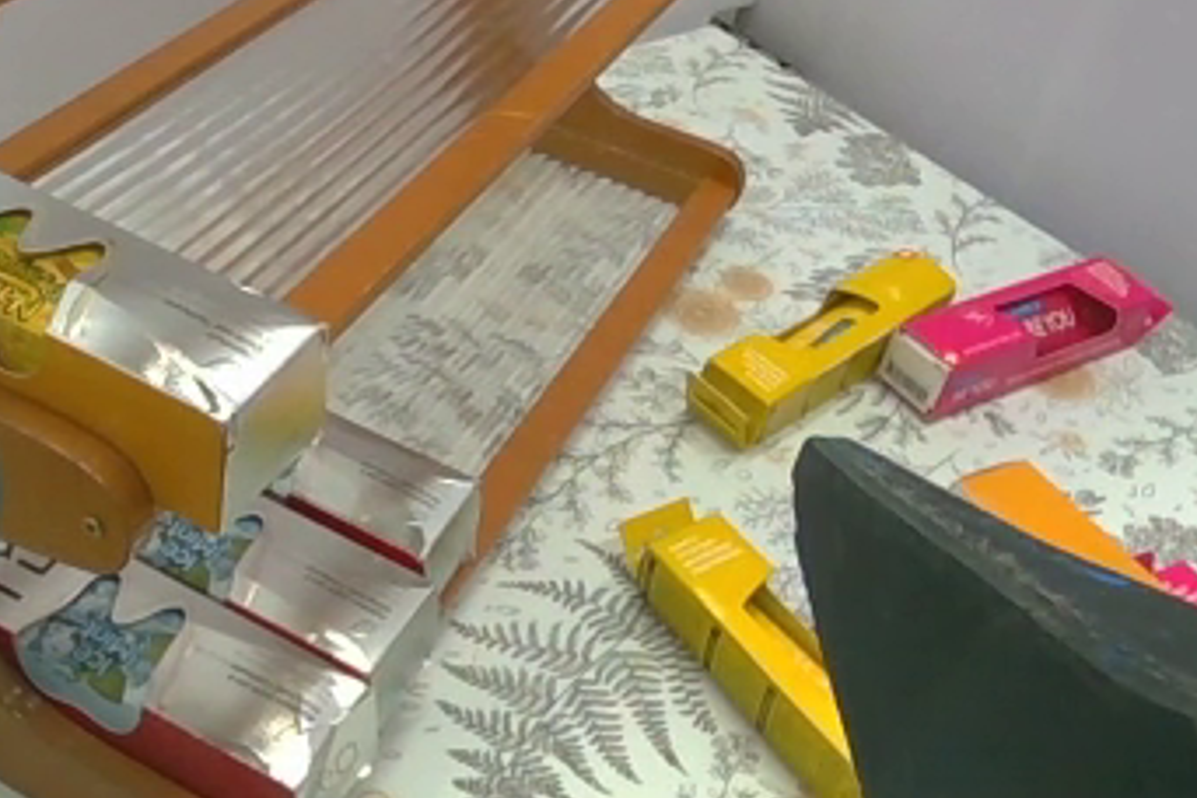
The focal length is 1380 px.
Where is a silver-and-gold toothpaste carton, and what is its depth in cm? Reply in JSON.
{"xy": [99, 323], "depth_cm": 34.1}
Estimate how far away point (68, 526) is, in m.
0.357
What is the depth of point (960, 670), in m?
0.107
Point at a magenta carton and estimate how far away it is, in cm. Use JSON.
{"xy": [964, 355], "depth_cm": 63.9}
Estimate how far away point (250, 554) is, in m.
0.461
